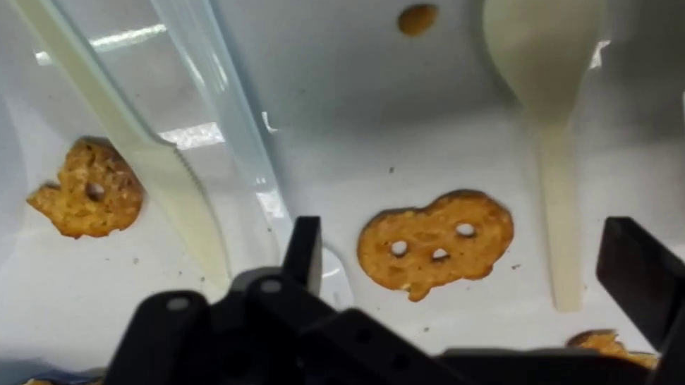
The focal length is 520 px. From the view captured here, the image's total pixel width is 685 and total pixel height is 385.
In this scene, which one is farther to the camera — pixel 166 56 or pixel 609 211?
pixel 609 211

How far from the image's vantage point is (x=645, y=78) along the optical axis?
6.77 inches

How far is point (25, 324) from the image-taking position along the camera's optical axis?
0.224 meters

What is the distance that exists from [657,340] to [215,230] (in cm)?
14.8

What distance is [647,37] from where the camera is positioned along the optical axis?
0.166 meters

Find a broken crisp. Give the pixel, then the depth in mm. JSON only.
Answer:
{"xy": [109, 208], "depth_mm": 192}

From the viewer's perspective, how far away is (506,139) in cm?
18.3

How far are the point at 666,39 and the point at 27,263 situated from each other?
0.812ft

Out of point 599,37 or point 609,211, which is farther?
point 609,211

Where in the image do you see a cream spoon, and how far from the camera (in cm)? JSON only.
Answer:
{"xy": [544, 22], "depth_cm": 16.4}

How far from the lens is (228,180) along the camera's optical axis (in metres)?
0.192

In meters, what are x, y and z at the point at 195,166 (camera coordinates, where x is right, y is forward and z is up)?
(-0.053, 0.189, 0.009)

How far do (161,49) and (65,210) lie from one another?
0.072m

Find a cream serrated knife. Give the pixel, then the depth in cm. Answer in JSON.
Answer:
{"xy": [178, 187], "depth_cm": 19.2}

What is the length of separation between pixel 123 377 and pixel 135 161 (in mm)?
112

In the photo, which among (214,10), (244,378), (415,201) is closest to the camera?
(244,378)

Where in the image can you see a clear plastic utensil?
(223, 92)

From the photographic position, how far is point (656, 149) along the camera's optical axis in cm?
18.4

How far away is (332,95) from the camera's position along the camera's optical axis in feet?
0.579

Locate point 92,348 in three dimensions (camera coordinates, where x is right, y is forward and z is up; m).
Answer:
(-0.109, 0.230, -0.068)

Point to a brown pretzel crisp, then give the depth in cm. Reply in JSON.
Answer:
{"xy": [427, 238], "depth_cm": 20.1}

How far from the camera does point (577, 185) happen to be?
19.1cm
